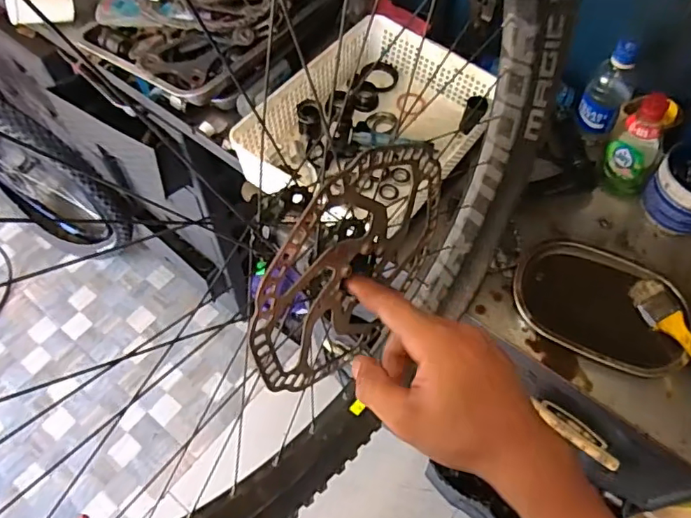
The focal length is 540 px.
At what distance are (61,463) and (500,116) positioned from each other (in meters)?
1.465

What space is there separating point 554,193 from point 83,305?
1439 mm

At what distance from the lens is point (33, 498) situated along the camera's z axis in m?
1.413

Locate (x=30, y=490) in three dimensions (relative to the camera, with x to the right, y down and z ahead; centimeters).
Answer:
(-79.7, 58.8, 142.2)

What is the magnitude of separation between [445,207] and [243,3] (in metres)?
0.435

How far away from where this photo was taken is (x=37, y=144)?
1270mm

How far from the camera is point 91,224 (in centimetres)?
175.1

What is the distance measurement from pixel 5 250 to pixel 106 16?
3.926 ft

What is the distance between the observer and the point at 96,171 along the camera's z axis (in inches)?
54.97

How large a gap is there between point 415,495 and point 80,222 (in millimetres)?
1284

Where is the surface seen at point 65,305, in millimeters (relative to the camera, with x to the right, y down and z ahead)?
(-830, 137, 1660)

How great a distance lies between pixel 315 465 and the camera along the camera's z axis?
584 millimetres

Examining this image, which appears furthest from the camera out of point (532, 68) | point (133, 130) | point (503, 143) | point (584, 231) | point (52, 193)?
point (52, 193)

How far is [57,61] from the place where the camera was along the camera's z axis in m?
1.113

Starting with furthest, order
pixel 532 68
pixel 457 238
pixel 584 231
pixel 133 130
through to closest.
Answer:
pixel 133 130 → pixel 584 231 → pixel 457 238 → pixel 532 68

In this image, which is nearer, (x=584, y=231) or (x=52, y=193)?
(x=584, y=231)

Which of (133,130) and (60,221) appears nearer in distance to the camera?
(133,130)

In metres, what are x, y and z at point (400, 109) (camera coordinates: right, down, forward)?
(0.086, -0.231, 0.827)

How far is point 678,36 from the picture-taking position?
65.3 cm

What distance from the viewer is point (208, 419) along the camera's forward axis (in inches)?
58.31

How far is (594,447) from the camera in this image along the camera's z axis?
2.233 ft

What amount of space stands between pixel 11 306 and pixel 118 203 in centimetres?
50.1
